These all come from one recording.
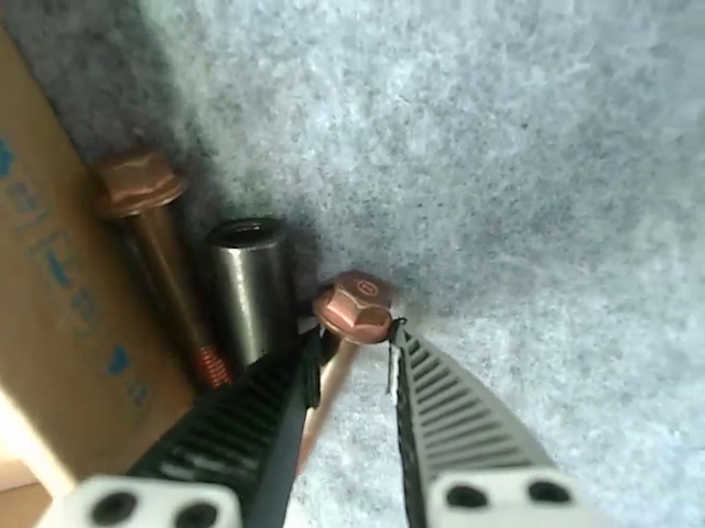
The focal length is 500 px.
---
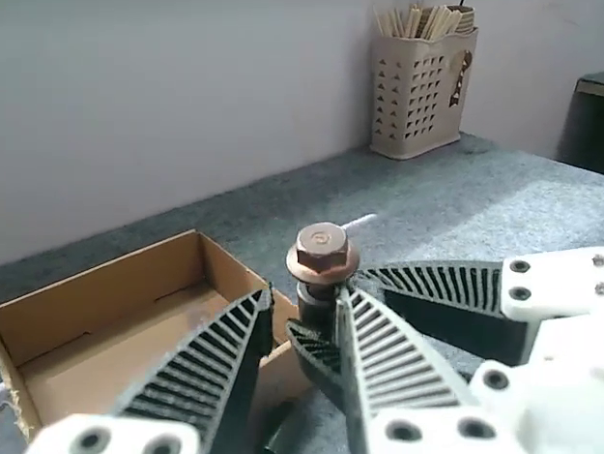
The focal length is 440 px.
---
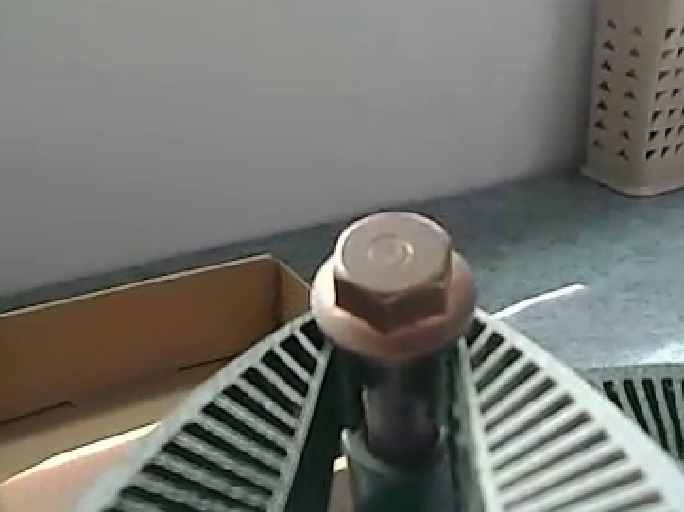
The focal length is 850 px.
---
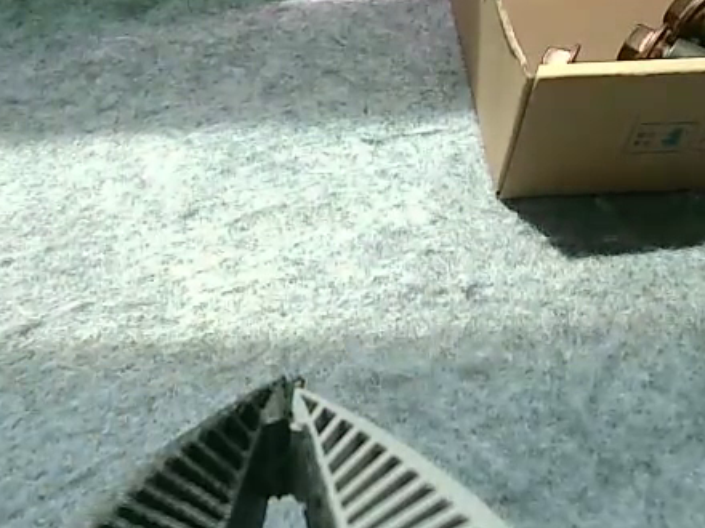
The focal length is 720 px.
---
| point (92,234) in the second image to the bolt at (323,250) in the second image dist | 39.6 cm |
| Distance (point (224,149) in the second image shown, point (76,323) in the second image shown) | 25.8 cm |
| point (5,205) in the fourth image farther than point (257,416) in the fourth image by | 11.4 cm |
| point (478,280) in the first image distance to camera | 12.4 cm |
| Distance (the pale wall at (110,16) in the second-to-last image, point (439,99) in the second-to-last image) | 23.3 cm |
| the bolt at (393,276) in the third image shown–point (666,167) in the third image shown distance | 58.9 cm |
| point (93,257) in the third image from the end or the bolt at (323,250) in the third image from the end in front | the bolt at (323,250) in the third image from the end |
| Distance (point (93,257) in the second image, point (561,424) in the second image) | 41.3 cm |
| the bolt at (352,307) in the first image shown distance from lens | 10.9 cm |
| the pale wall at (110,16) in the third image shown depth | 45.5 cm |
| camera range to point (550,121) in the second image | 95.4 cm |
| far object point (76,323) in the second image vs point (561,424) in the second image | point (76,323) in the second image |
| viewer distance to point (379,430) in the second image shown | 7.4 cm |
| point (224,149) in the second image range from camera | 50.6 cm |
